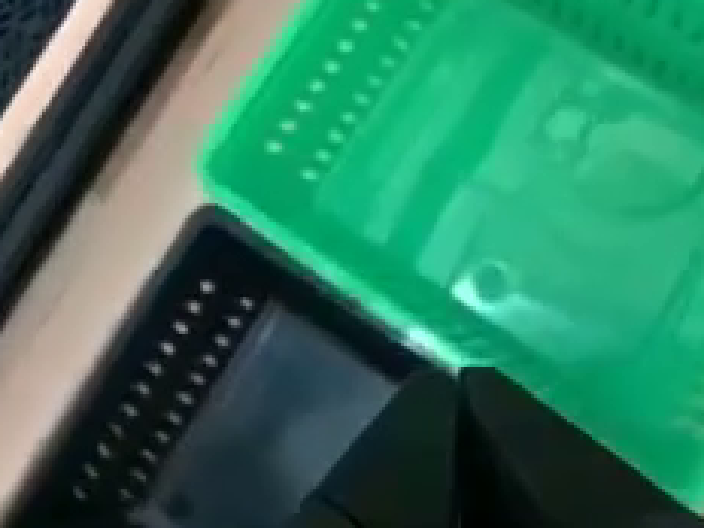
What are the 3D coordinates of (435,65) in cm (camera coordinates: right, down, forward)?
(2.7, -6.3, 31.1)

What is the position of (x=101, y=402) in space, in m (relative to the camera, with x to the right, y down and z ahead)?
(-0.077, 0.042, 0.303)

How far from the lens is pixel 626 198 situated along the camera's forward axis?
0.968 feet

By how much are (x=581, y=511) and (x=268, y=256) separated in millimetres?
246

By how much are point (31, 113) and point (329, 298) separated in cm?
12.5

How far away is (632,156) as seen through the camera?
0.972 ft

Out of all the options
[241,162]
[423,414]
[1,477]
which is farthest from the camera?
[1,477]

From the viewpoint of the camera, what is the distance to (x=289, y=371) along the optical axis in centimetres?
31.2

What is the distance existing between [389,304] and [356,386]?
0.07m

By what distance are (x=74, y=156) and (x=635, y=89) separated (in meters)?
0.19

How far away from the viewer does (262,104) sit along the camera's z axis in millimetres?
262

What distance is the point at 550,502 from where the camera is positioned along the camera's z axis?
73 mm

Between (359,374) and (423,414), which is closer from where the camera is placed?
(423,414)

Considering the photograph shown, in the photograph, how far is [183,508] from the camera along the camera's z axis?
0.31m

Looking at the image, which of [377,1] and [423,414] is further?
[377,1]

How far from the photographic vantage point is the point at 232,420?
12.32 inches

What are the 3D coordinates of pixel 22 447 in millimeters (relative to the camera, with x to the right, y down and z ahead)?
(-112, 62, 335)

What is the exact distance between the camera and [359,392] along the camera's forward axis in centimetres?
30.7

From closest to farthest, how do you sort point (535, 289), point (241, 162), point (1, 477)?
point (241, 162), point (535, 289), point (1, 477)

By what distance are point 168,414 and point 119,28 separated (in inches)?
5.19

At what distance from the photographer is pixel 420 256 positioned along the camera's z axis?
30.6 cm

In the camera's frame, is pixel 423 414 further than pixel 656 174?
No

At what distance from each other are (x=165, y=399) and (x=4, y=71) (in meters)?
0.45
